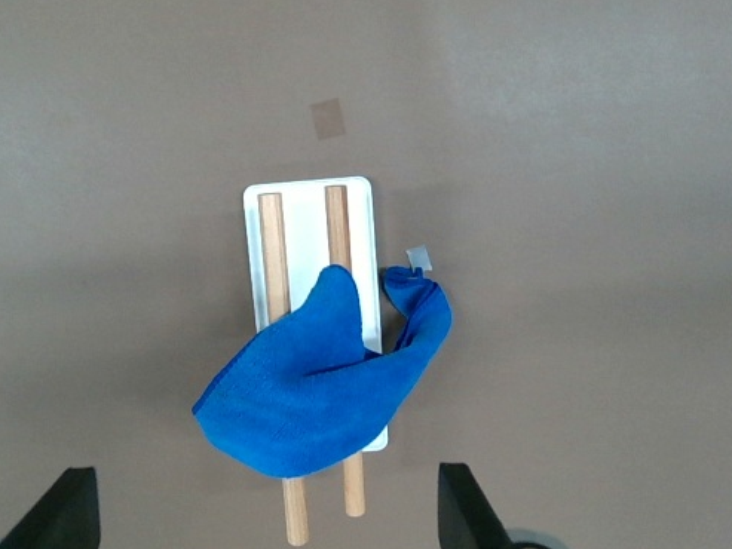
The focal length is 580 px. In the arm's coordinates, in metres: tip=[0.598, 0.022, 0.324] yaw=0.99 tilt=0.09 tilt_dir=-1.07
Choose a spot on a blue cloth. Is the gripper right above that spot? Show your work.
Blue cloth: pixel (305, 396)
Where the gripper would land: (304, 306)
Error right in the image ~ 0.001 m
Error up in the image ~ -0.052 m
Image right, in the arm's axes = (cos(yaw), sin(yaw)) = (cos(0.99), sin(0.99)) = (0.549, 0.836)
Image up, in the arm's axes = (-sin(yaw), cos(yaw)) = (-0.836, 0.549)
Move = error right * image right + error up * image up = 0.001 * (0.549, 0.836) + (-0.052) * (-0.836, 0.549) = (0.044, -0.028) m
New position = tip + move = (0.598, 0.022) + (0.044, -0.028) = (0.642, -0.006) m
Distance to move = sqrt(0.044**2 + (-0.028)**2) = 0.052 m
Lined up (within 0.02 m)? 0.052 >= 0.02, so no
